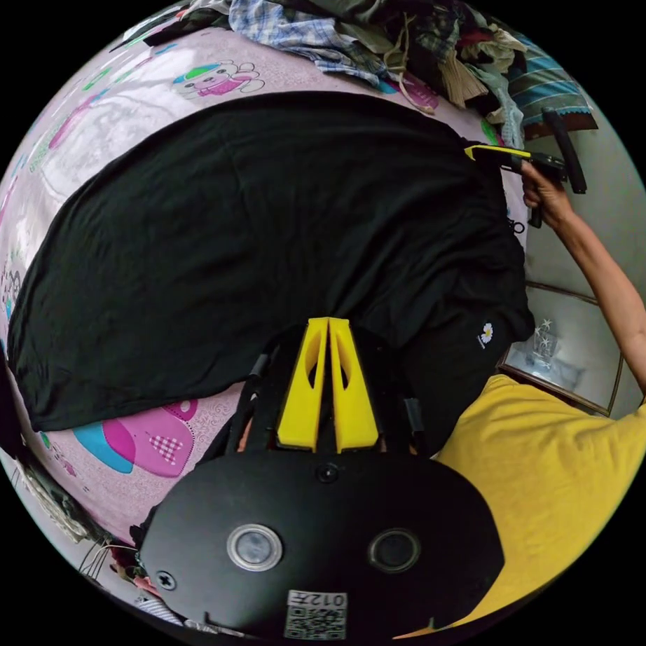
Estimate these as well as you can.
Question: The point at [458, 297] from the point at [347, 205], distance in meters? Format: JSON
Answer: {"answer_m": 0.205}

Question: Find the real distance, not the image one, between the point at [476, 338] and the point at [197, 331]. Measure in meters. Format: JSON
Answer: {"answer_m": 0.420}

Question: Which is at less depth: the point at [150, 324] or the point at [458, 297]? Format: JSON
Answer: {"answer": "point at [150, 324]"}

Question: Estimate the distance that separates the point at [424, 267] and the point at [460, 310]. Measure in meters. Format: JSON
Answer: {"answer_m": 0.102}

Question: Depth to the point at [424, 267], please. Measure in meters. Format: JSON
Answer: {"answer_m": 0.234}

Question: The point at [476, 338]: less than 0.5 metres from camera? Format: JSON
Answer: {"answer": true}

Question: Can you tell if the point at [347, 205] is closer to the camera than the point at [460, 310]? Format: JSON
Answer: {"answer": true}

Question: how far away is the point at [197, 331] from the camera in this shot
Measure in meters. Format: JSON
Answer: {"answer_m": 0.173}

